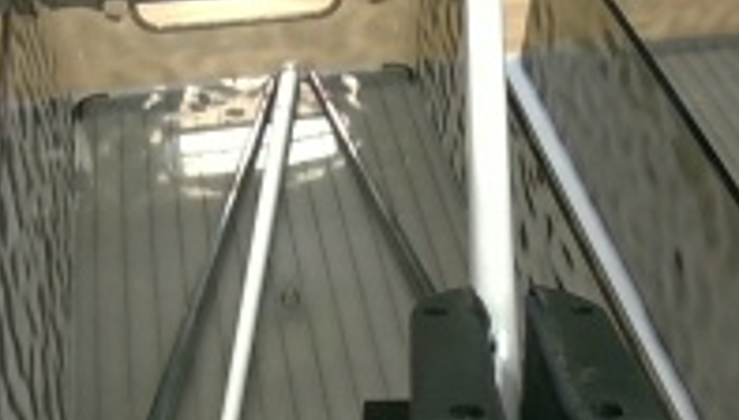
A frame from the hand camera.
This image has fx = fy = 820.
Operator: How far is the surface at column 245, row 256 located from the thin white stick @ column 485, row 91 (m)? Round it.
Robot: 0.19
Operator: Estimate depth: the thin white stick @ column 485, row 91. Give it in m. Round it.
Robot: 0.13
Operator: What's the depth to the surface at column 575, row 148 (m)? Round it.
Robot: 0.34
